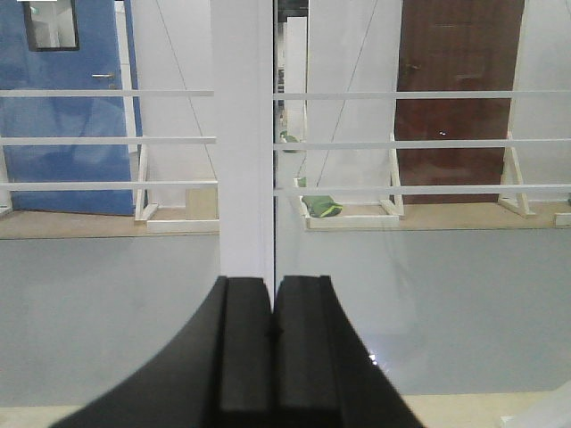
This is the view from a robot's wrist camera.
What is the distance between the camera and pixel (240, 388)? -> Approximately 2.9 in.
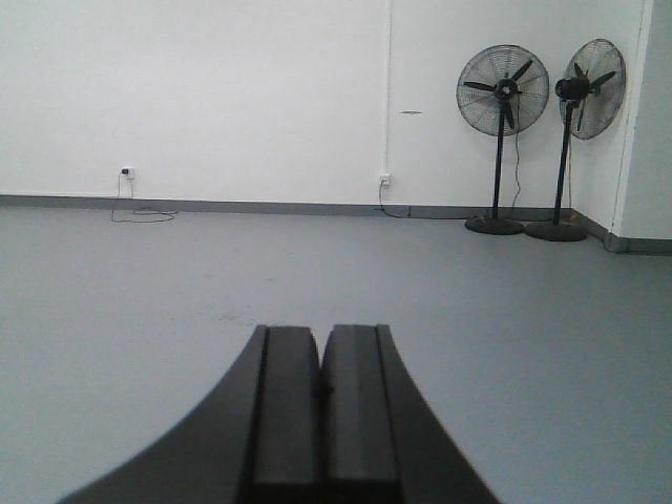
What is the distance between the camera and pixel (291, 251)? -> Approximately 122.8 in.
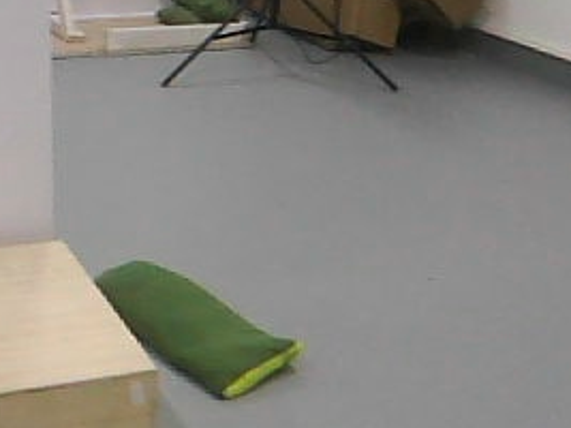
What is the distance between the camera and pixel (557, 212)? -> Approximately 118.3 in.
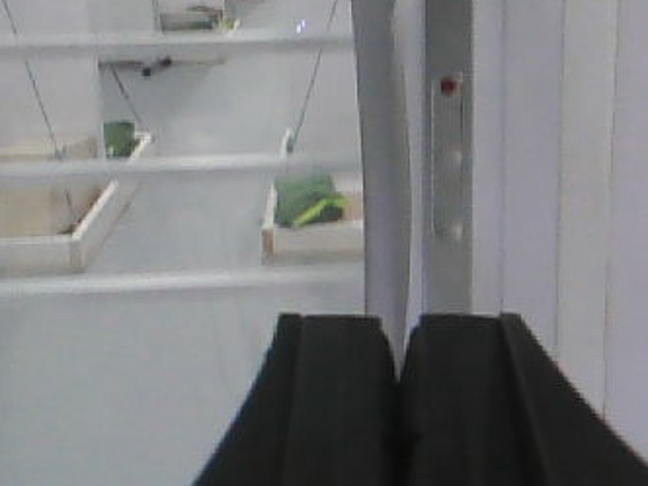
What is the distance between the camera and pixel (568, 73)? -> Approximately 21.6 in.
